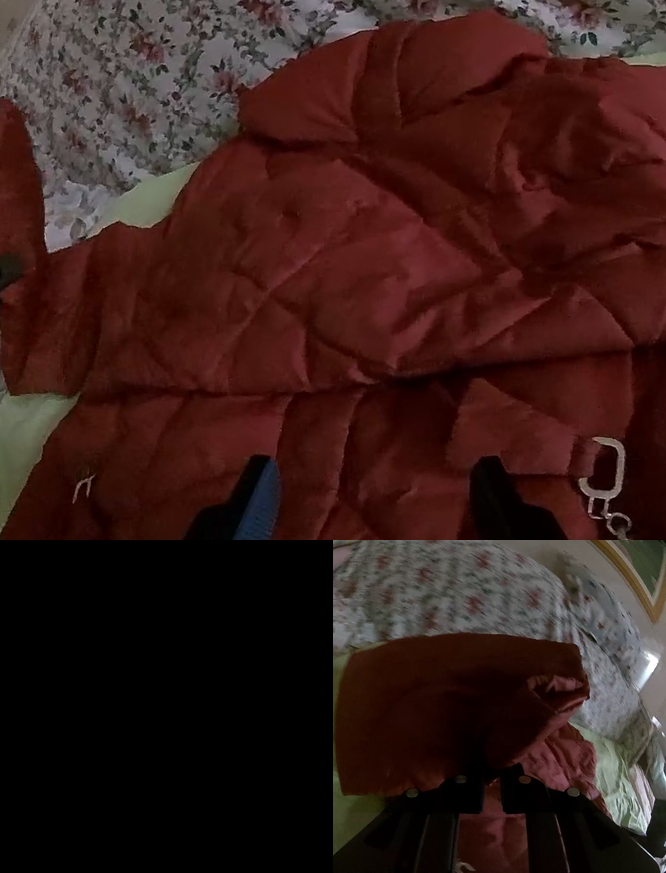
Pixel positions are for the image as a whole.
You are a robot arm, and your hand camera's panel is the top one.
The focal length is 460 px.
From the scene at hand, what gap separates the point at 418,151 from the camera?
267 mm

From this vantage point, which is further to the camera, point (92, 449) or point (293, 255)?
point (92, 449)

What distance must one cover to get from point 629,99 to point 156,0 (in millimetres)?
449

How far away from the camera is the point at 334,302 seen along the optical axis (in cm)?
22.2

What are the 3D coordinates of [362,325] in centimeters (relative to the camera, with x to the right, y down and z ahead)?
(1.4, 2.5, 20.9)

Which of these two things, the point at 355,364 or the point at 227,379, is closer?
the point at 355,364

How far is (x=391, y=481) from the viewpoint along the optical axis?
17.1 cm

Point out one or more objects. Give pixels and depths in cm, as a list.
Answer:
- pale metal clip [606,477]: 12.7 cm
- dark red quilted jacket [437,298]: 20.5 cm

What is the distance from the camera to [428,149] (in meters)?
0.26

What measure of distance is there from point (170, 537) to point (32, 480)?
0.578 ft

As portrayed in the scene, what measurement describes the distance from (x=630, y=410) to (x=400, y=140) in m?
0.21

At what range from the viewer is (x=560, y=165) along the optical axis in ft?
0.67

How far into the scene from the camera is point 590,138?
19.3 centimetres

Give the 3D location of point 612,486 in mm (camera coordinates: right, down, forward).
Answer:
(96, 72, 124)

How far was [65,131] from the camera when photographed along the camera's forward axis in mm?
573

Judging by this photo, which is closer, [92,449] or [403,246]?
[403,246]

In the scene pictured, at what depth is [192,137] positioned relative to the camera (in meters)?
0.53

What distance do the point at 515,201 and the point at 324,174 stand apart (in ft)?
0.41
